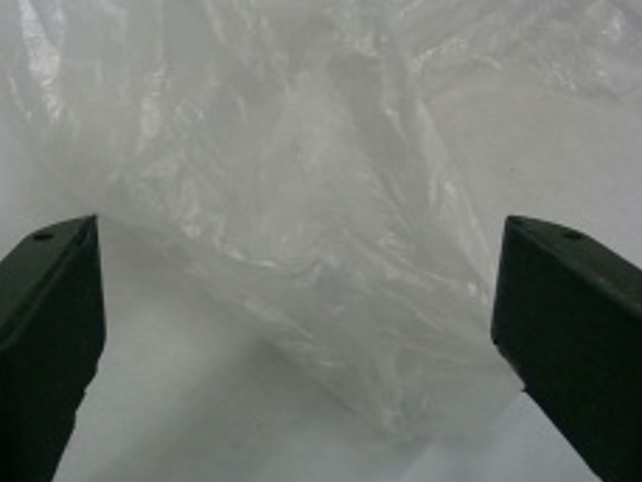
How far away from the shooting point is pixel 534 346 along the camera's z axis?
0.096 meters

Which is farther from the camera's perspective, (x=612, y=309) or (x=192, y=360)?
(x=192, y=360)

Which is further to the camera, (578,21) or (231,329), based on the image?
(578,21)

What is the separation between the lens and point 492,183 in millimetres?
187

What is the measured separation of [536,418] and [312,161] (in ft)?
0.296

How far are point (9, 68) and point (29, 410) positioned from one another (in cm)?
15.1

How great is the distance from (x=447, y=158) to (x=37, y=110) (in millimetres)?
126

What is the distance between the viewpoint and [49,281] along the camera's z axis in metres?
0.077

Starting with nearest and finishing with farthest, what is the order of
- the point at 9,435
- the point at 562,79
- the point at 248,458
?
the point at 9,435, the point at 248,458, the point at 562,79

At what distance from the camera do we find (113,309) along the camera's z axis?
0.152 m

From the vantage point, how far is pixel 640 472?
0.253 ft

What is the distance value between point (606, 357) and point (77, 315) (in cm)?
7.1

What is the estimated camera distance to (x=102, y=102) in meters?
0.182

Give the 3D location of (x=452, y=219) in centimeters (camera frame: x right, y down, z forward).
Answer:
(3.7, -0.6, 17.9)

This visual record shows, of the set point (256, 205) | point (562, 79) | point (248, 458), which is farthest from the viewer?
point (562, 79)

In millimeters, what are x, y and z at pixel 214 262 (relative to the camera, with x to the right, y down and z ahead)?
(-29, 6, 162)

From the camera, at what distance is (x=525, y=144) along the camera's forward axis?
7.72 inches

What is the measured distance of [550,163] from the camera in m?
0.194

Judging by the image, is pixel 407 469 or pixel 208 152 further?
pixel 208 152

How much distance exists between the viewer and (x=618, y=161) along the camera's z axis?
0.649 ft

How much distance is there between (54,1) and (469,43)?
14.5 centimetres

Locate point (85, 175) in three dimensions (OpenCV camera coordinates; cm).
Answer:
(-6.8, -1.9, 16.9)

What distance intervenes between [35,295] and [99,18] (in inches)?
6.13
